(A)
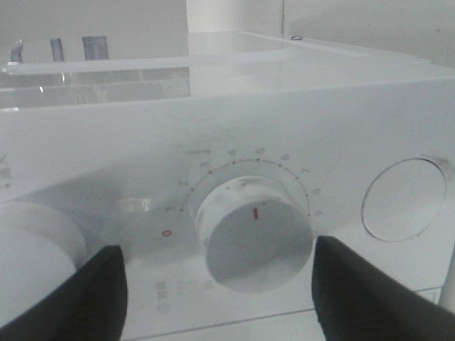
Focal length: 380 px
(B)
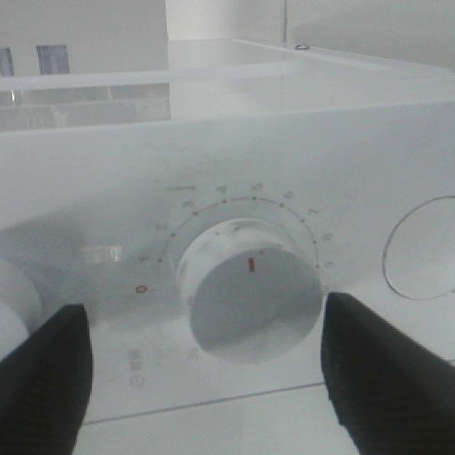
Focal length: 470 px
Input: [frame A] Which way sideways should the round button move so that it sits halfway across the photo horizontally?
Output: left
